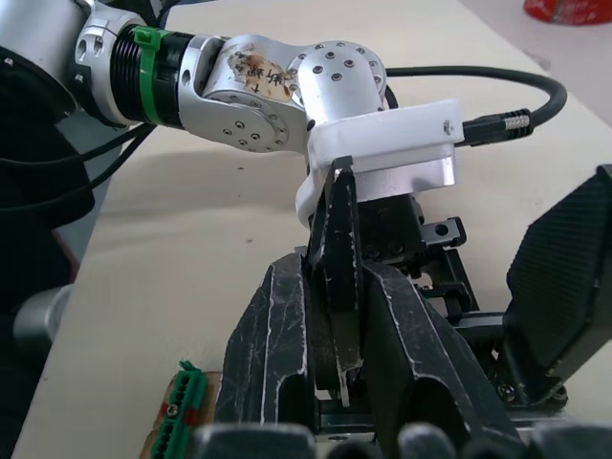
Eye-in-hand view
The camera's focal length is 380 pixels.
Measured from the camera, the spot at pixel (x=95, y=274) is 8.7 inches away.
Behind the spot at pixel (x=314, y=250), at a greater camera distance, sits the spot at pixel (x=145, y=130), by 6.4 inches.
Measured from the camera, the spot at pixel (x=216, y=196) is 10.0 inches away.
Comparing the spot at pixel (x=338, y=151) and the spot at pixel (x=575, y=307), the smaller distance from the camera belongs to the spot at pixel (x=575, y=307).
